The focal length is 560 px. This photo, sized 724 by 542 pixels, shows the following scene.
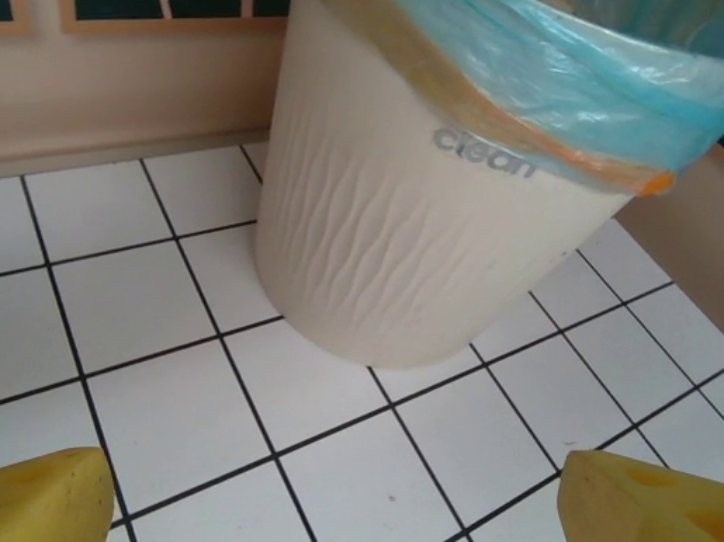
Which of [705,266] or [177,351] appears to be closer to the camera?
[177,351]

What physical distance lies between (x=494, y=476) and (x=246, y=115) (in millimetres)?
420

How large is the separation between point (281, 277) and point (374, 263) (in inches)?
4.10

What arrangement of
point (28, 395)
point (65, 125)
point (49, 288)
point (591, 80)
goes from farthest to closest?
1. point (65, 125)
2. point (49, 288)
3. point (28, 395)
4. point (591, 80)

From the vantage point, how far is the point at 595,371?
20.30 inches

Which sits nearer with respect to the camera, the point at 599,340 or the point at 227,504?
the point at 227,504

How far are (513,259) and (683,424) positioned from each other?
30.7cm

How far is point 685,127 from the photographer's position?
0.786ft

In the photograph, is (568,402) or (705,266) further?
(705,266)

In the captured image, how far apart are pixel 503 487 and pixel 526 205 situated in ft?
0.77

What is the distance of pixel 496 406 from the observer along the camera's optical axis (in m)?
0.46

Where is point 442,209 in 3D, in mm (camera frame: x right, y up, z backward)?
(41, 32, -290)

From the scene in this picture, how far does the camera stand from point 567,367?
1.663ft

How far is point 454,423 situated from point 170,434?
0.697ft

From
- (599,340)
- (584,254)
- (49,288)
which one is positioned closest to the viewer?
(49,288)

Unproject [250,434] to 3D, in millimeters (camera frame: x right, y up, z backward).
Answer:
(-77, -113, -378)

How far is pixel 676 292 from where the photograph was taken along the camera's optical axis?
0.62 meters

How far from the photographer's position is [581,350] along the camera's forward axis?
0.53 meters

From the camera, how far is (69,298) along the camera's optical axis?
15.59 inches

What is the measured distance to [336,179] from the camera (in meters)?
0.31

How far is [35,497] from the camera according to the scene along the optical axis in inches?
2.77

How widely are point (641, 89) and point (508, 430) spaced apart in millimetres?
300

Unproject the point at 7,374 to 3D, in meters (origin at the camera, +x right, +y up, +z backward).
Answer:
(-0.233, -0.068, -0.350)
